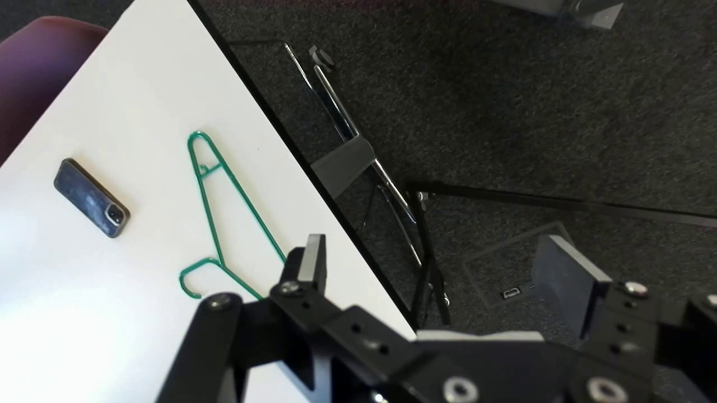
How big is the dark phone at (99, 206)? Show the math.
Physical size ~ 15.4 cm
Endpoints: (59, 169), (123, 227)
Apparent size = sqrt((123 - 59)**2 + (227 - 169)**2) = 86 px
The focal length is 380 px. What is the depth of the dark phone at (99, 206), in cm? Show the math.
Distance = focal length * physical size / apparent size = 380 * 15.4 / 86 = 68.0 cm
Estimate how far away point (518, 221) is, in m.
1.238
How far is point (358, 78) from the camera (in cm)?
123.3
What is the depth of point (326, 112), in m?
1.298
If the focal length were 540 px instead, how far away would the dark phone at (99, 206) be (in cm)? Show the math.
Distance = focal length * physical size / apparent size = 540 * 15.4 / 86 = 96.7 cm
